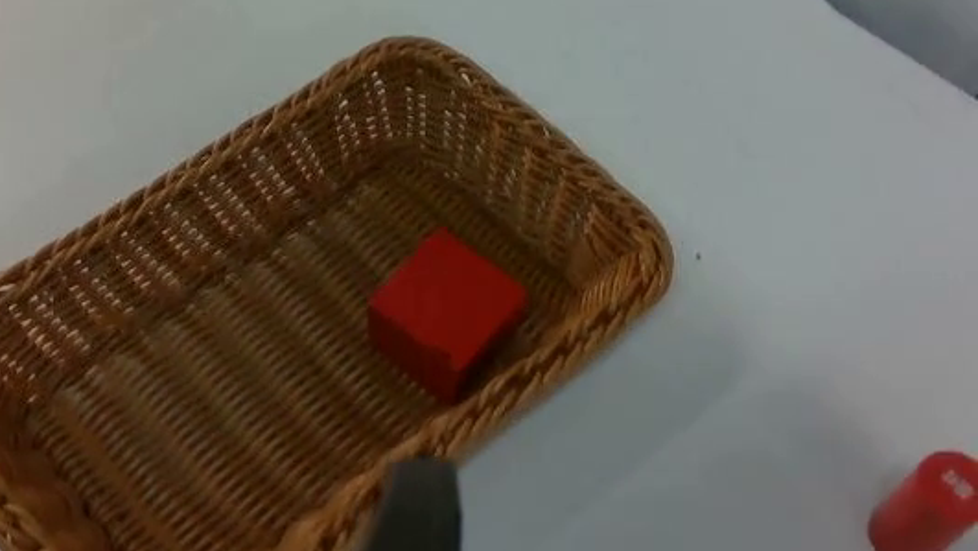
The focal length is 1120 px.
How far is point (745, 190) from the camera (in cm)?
58.8
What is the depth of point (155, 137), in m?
0.616
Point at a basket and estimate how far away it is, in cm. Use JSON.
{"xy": [407, 48], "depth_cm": 55.9}
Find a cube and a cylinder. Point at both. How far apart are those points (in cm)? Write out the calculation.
Cube: at (446, 306), depth ≈ 47.4 cm
Cylinder: at (925, 507), depth ≈ 43.2 cm
Gap in the image plane ≈ 19.4 cm
Depth gap = 47.4 - 43.2 = 4.2 cm
Distance = sqrt(gap in the image plane^2 + depth gap^2) = sqrt(19.4^2 + 4.2^2) = 19.8 cm
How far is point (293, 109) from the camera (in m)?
0.538
